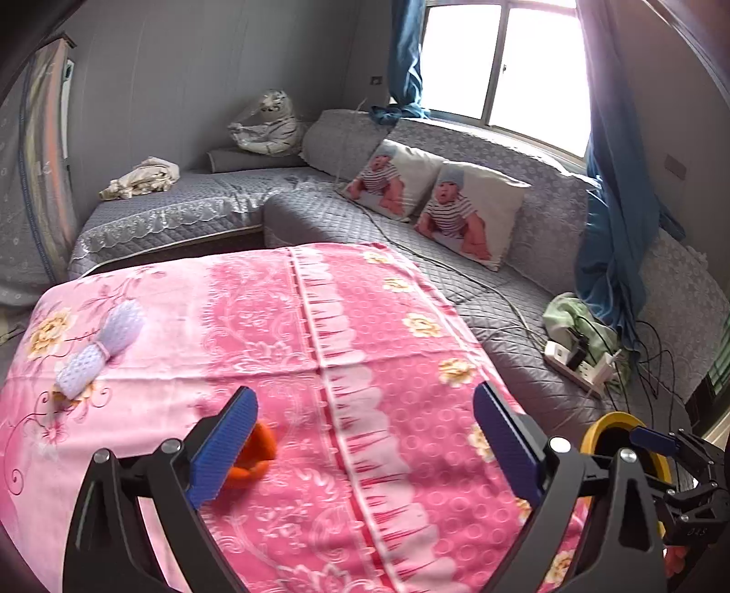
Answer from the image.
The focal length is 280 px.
- the spot at (370, 386) depth value: 27 centimetres
- depth to the spot at (354, 201): 123 centimetres
- the spot at (130, 392) camera distance: 21 centimetres
- the spot at (294, 248) observed depth: 48 centimetres
